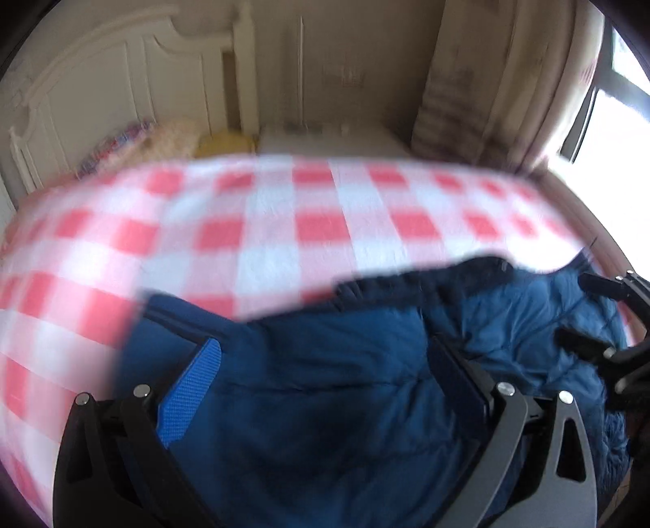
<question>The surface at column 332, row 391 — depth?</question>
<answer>That's 124 millimeters.</answer>
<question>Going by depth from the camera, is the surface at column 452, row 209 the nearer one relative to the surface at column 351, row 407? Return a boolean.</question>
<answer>false</answer>
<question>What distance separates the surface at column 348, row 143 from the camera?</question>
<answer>Maybe 791 millimeters.</answer>
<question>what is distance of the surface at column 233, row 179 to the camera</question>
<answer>The camera is 339 millimeters from the surface at column 233, row 179.</answer>
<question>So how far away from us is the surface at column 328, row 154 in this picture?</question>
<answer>I'd say 728 millimeters.</answer>
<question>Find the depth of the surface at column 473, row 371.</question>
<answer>About 76 millimeters from the camera.</answer>
